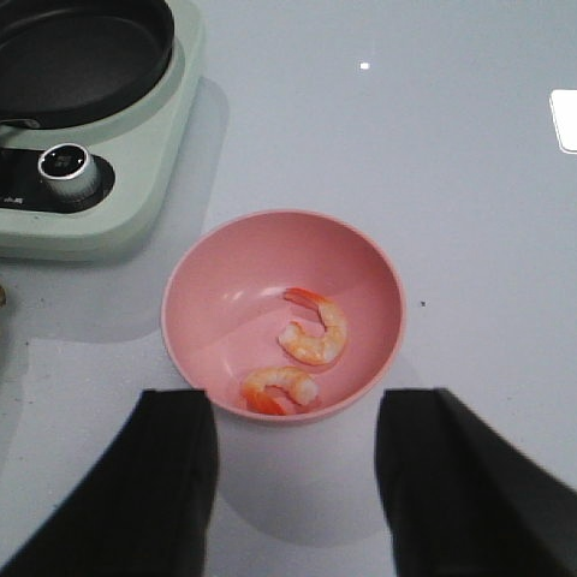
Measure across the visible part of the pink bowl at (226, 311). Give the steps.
Physical size ≈ 13.2 cm
Opposite edges: (162, 316), (404, 316)
Size in the image = 404 − 162 = 242 px
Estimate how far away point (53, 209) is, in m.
0.370
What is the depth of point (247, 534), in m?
0.314
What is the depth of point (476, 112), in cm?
49.0
